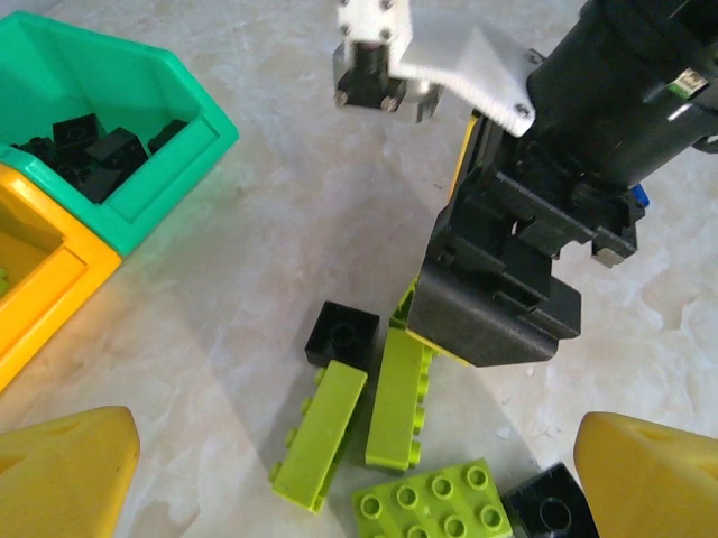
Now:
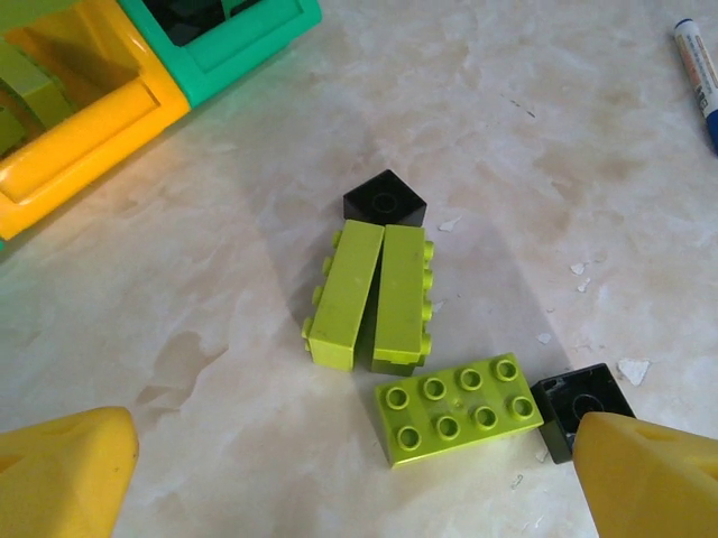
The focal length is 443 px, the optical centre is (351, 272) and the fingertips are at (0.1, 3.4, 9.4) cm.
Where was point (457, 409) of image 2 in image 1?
[428, 519]
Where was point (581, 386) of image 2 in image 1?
[545, 489]
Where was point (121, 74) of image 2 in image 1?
[48, 237]
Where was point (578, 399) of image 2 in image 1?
[544, 505]
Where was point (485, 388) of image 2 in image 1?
[455, 496]
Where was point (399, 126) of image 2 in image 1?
[332, 230]
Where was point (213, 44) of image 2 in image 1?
[135, 191]
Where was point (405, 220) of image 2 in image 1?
[367, 348]
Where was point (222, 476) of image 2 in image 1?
out of view
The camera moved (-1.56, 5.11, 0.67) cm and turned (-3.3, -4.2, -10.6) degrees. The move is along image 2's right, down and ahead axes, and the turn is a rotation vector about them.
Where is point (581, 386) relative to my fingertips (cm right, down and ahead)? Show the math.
Match in image 1: (545, 489)
Lens distortion: small
Without the rotation = (545, 489) rotated by (3.3, 4.2, 10.6) degrees = (537, 499)
Disparity in y = 499 − 386 = 113 px
Pixels from centre = 499 − 272 = 227 px
Depth = (focal length × move down − pixels from centre × move ahead) / disparity = (443 × 5.11 − 227 × 0.67) / 113 = (2263.73 − 152.09) / 113 = 2111.64 / 113 = 18.7 cm
Right of the camera = (x − centre x) × depth / focal length = (581 − 351) × 18.7 / 443 = 9.7 cm
Down from the camera = (y − centre y) × depth / focal length = (386 − 272) × 18.7 / 443 = 4.8 cm
From the fingertips = (right, down, depth) − fingertips = (9.7, 4.8, 18.7) − (0.1, 3.4, 9.4) = (9.6, 1.4, 9.3) cm
Between the fingers? no
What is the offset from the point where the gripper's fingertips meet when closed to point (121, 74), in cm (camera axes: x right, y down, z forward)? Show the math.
Match in image 1: (48, 237)
Lens distortion: small
Without the rotation = (48, 237) rotated by (3.3, 4.2, 10.6) degrees = (104, 163)
Disparity in y = 163 − 74 = 89 px
Pixels from centre = 163 − 272 = -109 px
Depth = (focal length × move down − pixels from centre × move ahead) / disparity = (443 × 5.11 − (-109) × 0.67) / 89 = (2263.73 − (-73.03)) / 89 = 2336.76 / 89 = 26.3 cm
Right of the camera ≈ -13.9 cm
Down from the camera ≈ -11.9 cm
From the fingertips = (right, down, depth) − fingertips = (-13.9, -11.9, 26.3) − (0.1, 3.4, 9.4) = (-14.0, -15.3, 16.9) cm
Between the fingers? no
